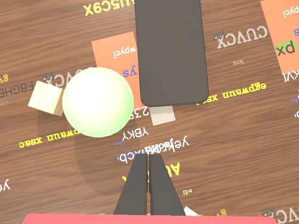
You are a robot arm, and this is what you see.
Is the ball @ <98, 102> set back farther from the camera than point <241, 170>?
no
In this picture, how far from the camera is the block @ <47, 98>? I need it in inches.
It's about 10.6 inches away.
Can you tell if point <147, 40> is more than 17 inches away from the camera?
no
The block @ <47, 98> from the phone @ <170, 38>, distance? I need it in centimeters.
Looks like 14.1 centimeters.
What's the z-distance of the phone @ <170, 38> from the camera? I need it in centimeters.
29.4 centimeters from the camera.
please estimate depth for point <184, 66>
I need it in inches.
That's 11.4 inches.
